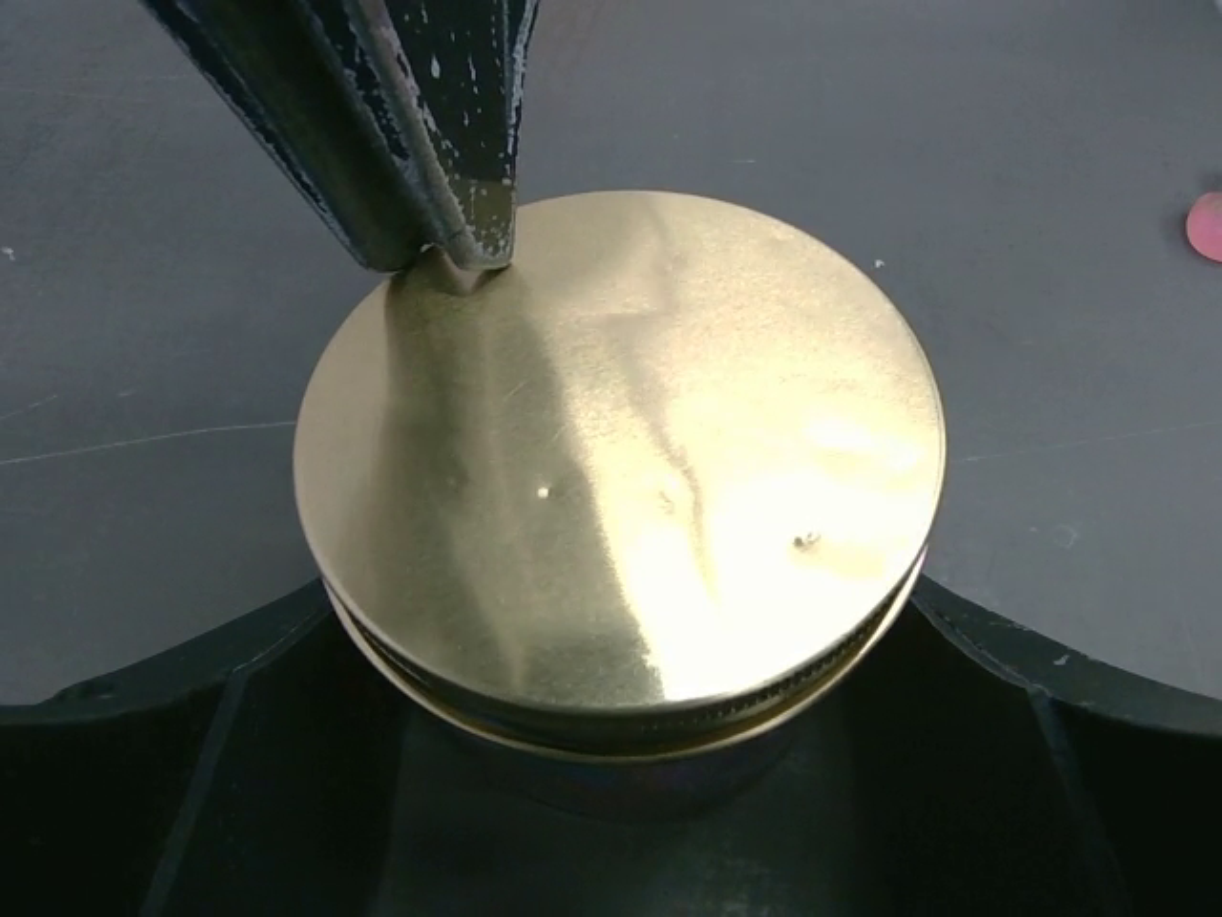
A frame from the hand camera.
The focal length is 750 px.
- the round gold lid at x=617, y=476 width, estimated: 79 mm
